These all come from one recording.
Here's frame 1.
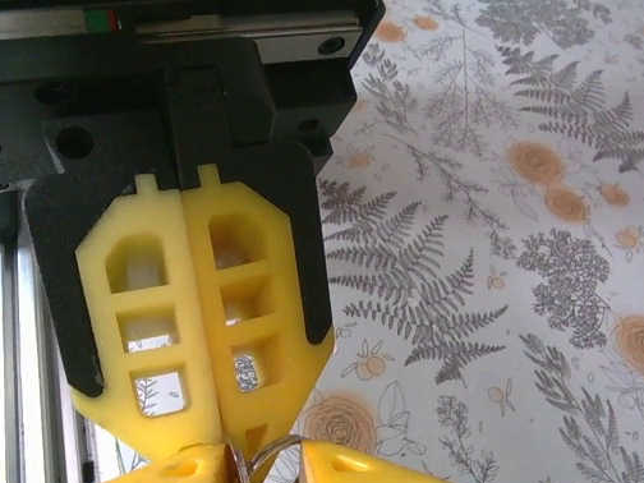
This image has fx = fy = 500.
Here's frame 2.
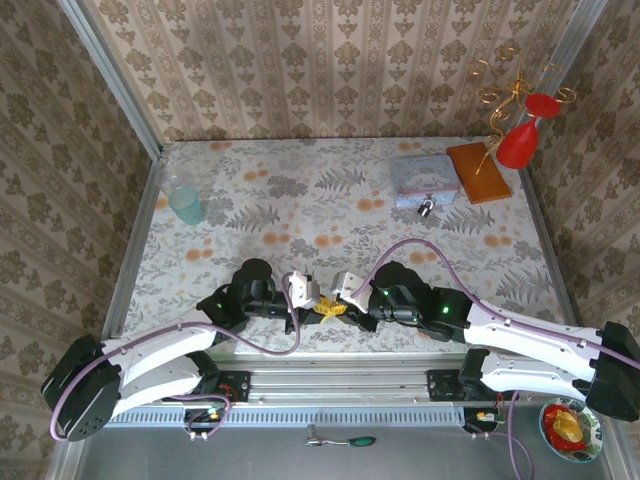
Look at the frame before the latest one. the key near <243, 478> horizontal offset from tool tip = 0.4 cm to the left.
